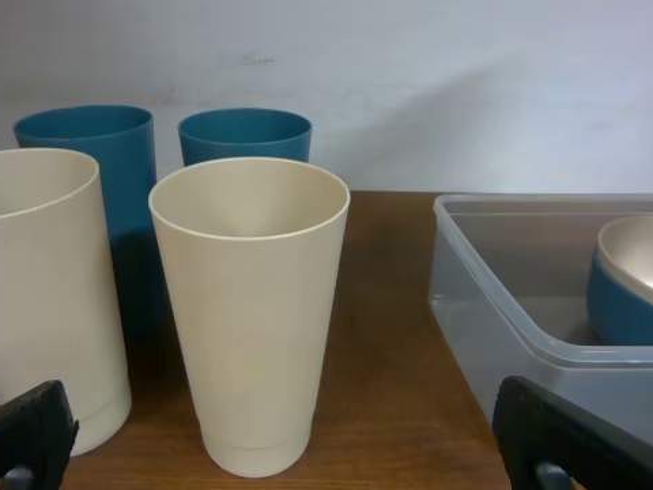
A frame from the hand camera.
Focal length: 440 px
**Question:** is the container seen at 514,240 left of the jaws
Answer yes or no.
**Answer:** No.

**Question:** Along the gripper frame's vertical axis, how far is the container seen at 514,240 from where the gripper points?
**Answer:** 3.7 in down.

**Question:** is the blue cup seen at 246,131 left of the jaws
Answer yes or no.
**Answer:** Yes.

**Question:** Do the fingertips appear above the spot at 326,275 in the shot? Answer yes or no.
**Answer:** No.

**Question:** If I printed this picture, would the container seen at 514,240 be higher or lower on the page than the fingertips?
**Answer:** Higher.

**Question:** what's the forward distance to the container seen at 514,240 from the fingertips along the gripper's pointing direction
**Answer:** 11.0 in.

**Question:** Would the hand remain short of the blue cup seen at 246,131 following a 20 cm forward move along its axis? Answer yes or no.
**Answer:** Yes.

